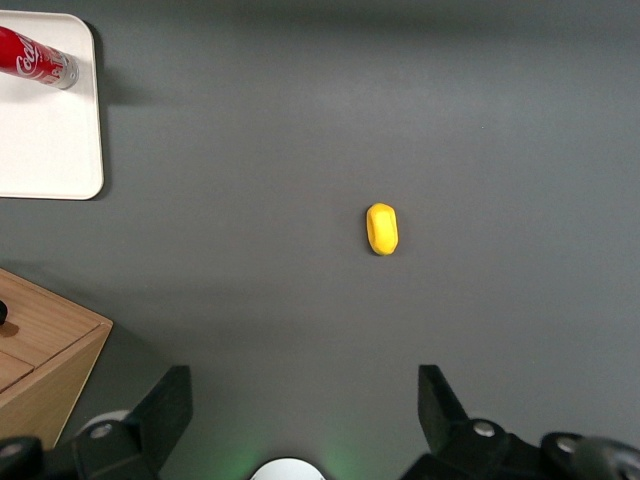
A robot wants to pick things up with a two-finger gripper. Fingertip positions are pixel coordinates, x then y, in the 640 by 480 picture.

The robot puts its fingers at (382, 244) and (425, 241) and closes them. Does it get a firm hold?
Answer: No

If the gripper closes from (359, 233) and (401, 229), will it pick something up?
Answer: Yes

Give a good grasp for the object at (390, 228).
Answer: [[360, 229], [400, 226]]

